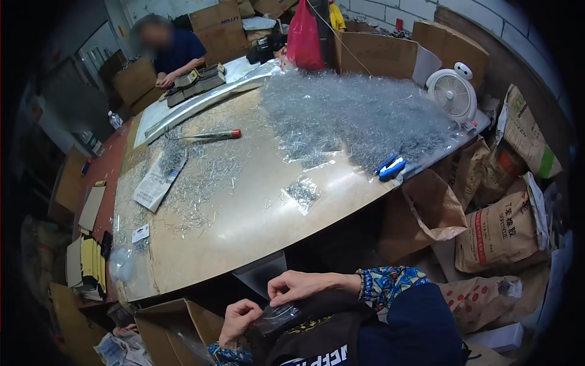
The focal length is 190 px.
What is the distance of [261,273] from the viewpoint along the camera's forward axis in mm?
436

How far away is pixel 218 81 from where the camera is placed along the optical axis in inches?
31.04

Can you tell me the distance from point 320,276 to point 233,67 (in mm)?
1140

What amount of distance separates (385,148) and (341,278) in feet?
1.25

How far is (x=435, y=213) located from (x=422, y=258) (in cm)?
33.1

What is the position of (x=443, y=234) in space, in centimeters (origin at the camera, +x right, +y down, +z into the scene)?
(64.6, 20.0, 60.3)

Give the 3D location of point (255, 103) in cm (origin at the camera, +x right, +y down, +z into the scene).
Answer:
(-16.5, -34.9, 71.2)

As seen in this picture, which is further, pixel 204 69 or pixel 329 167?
pixel 204 69

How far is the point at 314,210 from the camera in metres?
0.48

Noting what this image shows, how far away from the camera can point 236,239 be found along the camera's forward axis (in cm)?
45.6

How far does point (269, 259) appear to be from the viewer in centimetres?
43.8

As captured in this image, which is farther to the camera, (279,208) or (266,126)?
(266,126)

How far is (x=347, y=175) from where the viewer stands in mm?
514

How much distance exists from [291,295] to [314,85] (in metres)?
0.69

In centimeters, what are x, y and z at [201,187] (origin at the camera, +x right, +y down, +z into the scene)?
(-29.4, -0.2, 54.2)

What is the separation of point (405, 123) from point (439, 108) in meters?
0.28

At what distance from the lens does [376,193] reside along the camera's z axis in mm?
477

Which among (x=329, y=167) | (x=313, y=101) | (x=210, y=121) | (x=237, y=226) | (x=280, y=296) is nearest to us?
(x=280, y=296)

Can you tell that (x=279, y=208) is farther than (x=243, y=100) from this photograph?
No

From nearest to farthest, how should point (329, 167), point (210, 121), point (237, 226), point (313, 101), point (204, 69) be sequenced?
point (237, 226)
point (329, 167)
point (313, 101)
point (210, 121)
point (204, 69)

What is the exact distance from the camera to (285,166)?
547 mm

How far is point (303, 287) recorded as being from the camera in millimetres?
327

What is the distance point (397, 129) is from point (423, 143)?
103mm
